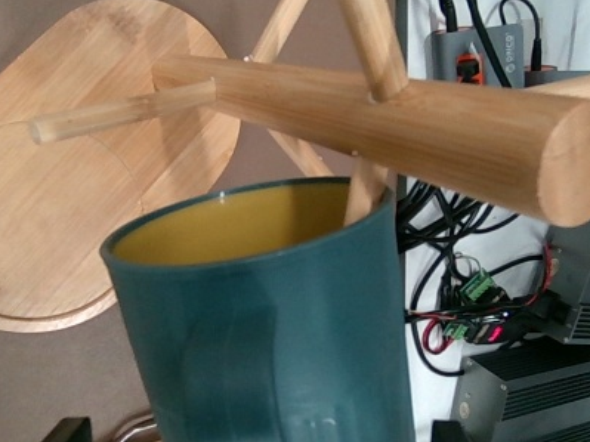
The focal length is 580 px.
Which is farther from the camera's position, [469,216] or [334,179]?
[469,216]

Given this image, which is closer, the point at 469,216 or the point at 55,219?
the point at 55,219

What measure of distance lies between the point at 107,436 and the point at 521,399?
372 mm

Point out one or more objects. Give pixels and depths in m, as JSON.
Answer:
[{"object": "thick post", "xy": [411, 120], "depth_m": 0.131}]

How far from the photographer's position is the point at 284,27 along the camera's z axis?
23.4cm

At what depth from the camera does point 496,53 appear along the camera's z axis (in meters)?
0.420

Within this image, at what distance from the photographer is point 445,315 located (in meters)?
0.508

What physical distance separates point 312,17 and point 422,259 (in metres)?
0.229

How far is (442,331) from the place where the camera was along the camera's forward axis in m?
0.531

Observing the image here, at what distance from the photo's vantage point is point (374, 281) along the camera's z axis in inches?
5.49

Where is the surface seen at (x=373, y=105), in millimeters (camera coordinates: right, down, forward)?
(20, -29, 145)

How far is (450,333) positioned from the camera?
0.521 metres

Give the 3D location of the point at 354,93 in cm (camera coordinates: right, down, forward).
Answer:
(1.6, -3.4, 15.5)

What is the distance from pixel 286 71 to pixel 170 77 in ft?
0.428

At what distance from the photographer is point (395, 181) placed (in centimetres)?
15.5

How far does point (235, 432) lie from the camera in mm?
114

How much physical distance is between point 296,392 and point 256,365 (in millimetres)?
20

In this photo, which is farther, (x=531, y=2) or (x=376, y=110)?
(x=531, y=2)
